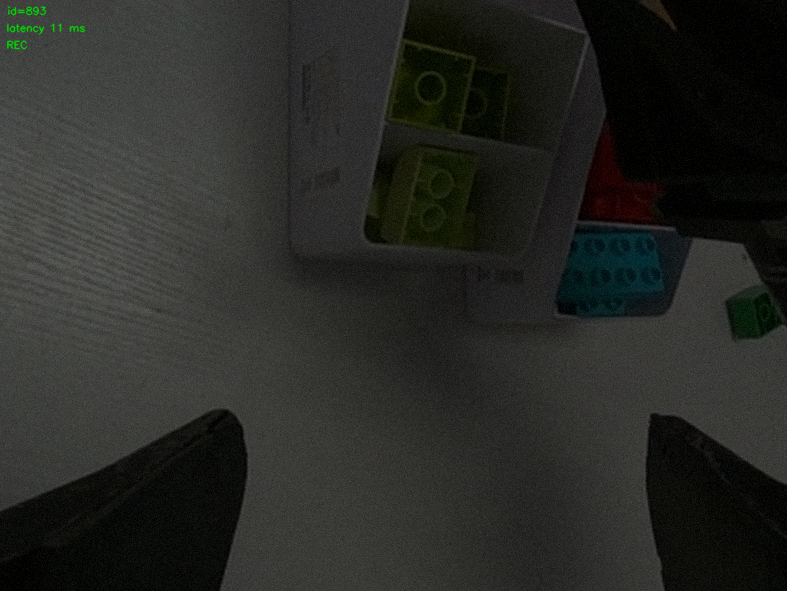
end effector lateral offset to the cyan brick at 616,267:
Right: 7.8 cm.
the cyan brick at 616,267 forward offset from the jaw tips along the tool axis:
20.9 cm.
